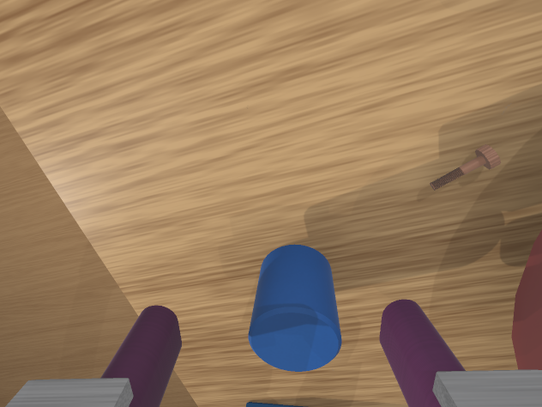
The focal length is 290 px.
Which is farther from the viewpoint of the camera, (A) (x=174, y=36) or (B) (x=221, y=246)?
(B) (x=221, y=246)

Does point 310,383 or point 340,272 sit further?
point 310,383

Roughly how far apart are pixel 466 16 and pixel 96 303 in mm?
1433

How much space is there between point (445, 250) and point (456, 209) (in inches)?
0.67

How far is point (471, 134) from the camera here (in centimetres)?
8.7

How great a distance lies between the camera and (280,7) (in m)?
0.077

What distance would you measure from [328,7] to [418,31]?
2.5 cm

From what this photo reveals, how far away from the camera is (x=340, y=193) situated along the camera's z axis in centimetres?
10.0

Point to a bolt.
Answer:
(481, 158)

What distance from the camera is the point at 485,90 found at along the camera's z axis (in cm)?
8.1

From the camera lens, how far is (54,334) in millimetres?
1306

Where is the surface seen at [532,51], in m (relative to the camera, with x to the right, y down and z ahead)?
(0.070, -0.041, 0.076)

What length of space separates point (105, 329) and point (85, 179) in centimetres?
144.0

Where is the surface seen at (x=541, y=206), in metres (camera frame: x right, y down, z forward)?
(0.090, 0.001, 0.095)

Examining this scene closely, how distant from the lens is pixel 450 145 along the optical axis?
89mm

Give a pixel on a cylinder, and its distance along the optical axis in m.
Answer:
[295,311], 0.082 m

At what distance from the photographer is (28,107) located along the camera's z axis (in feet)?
0.316

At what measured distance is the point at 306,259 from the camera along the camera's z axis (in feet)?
0.335

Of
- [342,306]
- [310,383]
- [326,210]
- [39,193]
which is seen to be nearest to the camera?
[326,210]
